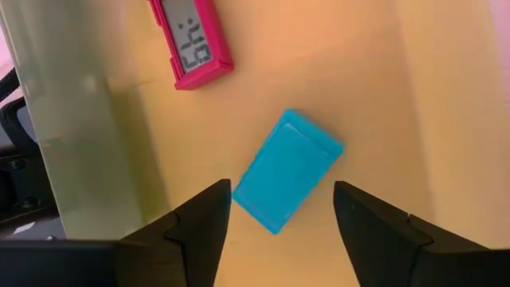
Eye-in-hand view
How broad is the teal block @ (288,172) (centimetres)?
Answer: 3.5 centimetres
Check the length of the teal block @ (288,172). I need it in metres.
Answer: 0.061 metres
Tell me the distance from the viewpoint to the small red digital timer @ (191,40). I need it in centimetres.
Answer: 14.9 centimetres
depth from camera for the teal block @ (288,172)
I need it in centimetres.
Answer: 13.4 centimetres
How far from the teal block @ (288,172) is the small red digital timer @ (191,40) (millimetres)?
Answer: 93 millimetres
